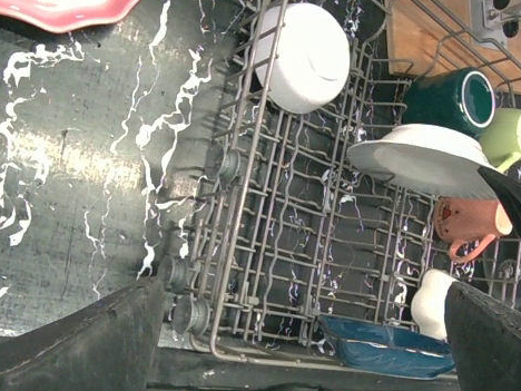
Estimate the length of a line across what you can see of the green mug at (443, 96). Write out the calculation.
Physical size ≈ 10.9 cm
Endpoints: (408, 90), (494, 106)
Size in pixels = √((494 - 408)² + (106 - 90)²) = 87 px
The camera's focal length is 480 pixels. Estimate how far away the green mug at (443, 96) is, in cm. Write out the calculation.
Depth = focal length × physical size / size in pixels = 480 × 10.9 / 87 = 60.1 cm
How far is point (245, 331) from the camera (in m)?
0.49
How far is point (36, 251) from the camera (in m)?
0.38
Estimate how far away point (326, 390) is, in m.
0.57
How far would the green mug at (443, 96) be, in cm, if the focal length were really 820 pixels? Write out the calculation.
Depth = focal length × physical size / size in pixels = 820 × 10.9 / 87 = 102.7 cm
